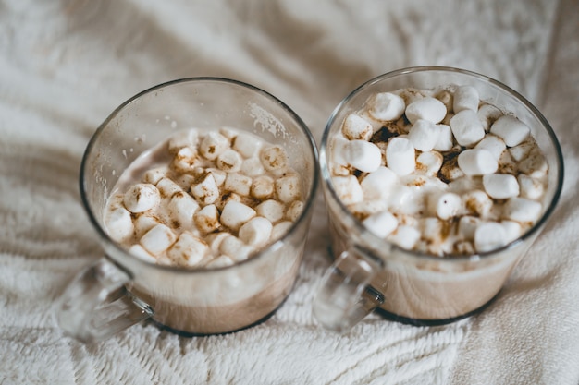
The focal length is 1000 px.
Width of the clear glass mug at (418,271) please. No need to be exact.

Probably around 8cm.

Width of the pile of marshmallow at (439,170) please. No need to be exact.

Probably around 8cm.

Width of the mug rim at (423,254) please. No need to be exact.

Probably around 8cm.

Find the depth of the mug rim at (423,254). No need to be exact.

34cm, roughly.

